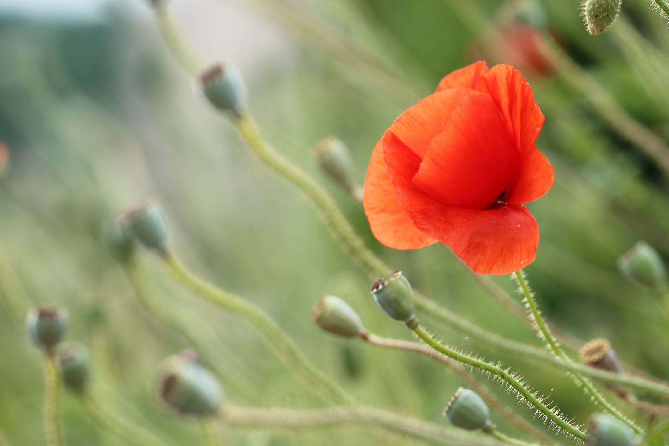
The poppy petal at [470, 157] has a depth from the camera of 24.3 centimeters.
Seen from the camera, the hairy green stalk at [564, 357] lies at a depth of 23.9 centimeters.
The camera sees the surface at [535, 176] at a depth of 23.5 centimeters.
The distance between the lens and the surface at [488, 121] is 23.9 centimeters.
The surface at [376, 203] lies at roughly 25.4 centimeters from the camera.
In this image, the depth of the surface at [611, 0] is roughly 22.6 centimeters.
